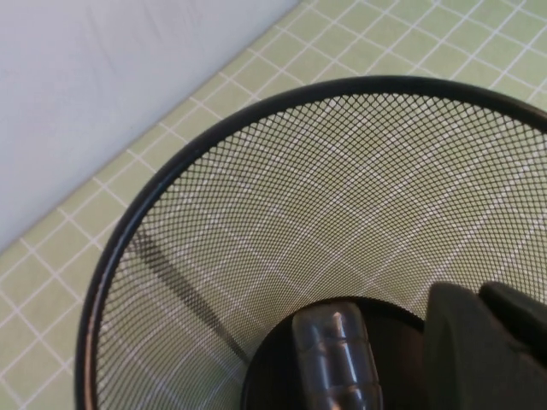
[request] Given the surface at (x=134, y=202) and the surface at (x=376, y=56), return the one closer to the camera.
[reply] The surface at (x=134, y=202)
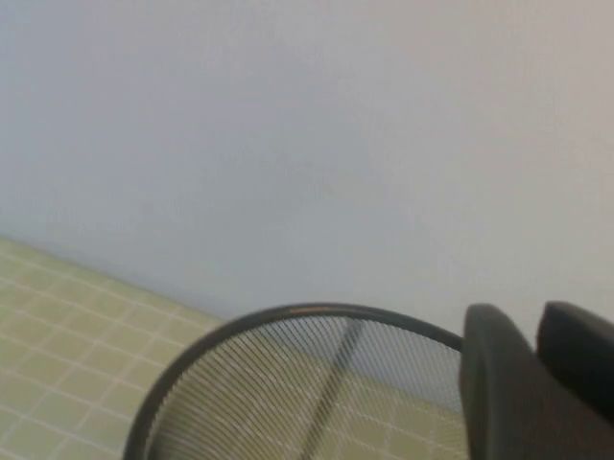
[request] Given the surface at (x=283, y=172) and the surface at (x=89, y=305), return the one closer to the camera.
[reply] The surface at (x=283, y=172)
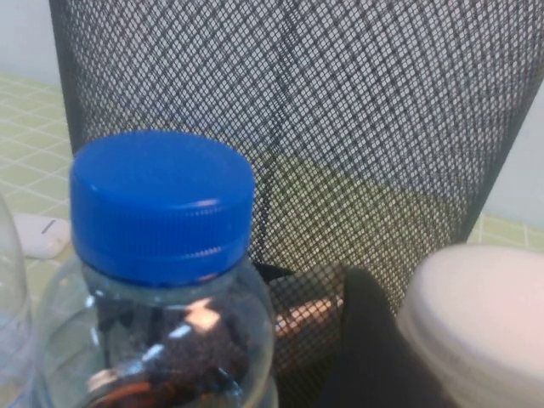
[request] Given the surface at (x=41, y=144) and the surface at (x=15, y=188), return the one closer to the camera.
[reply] The surface at (x=15, y=188)
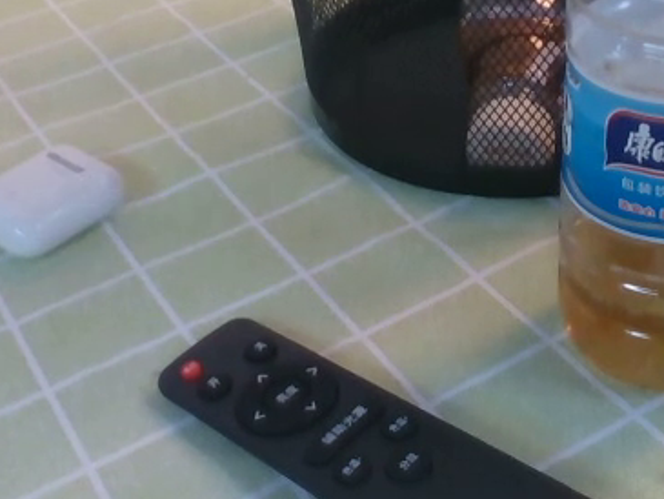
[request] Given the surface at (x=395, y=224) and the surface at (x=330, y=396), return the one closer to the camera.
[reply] The surface at (x=330, y=396)
